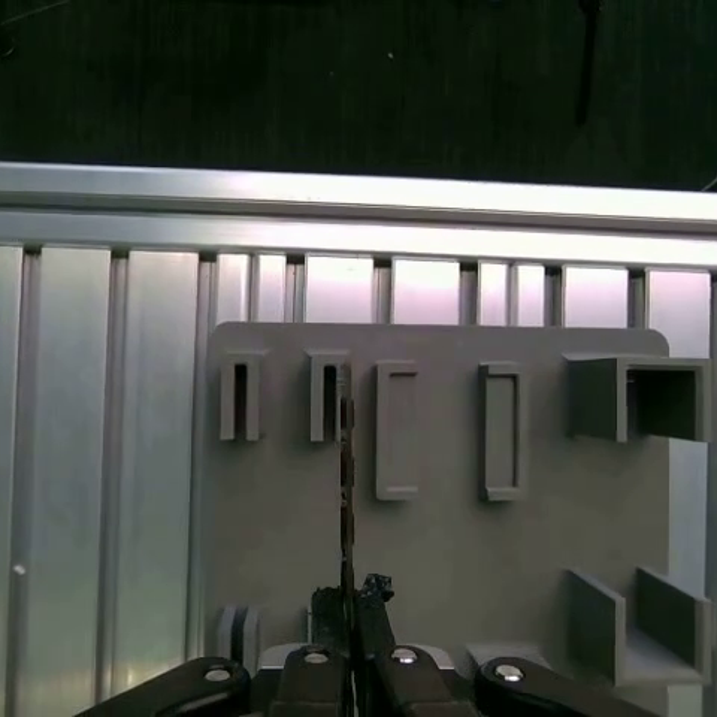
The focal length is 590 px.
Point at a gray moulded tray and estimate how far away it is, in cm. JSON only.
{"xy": [511, 496], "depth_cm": 25.1}
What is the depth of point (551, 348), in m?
0.265
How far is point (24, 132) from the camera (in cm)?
106.7
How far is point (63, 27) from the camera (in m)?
1.078
